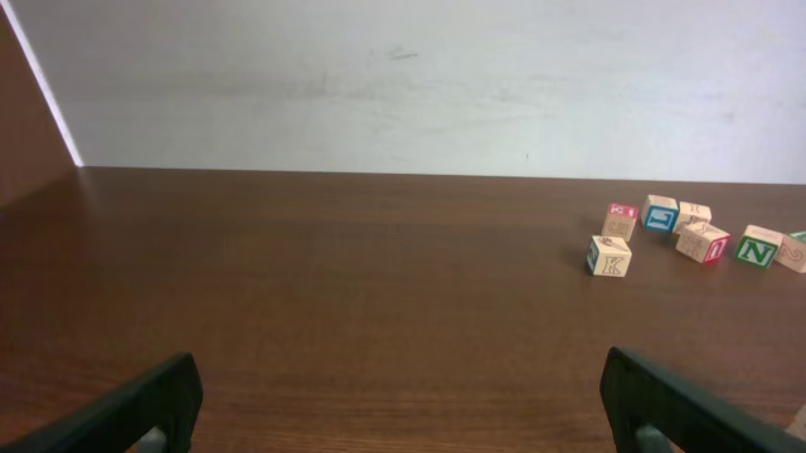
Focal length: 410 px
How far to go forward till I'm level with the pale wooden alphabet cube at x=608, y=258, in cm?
27.2 cm more.

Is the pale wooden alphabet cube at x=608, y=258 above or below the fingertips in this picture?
In the picture, the pale wooden alphabet cube at x=608, y=258 is above the fingertips.

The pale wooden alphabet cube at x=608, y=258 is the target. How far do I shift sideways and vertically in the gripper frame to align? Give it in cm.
Go 20.0 cm right and 12.9 cm down.

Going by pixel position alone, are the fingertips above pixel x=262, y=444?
Yes.

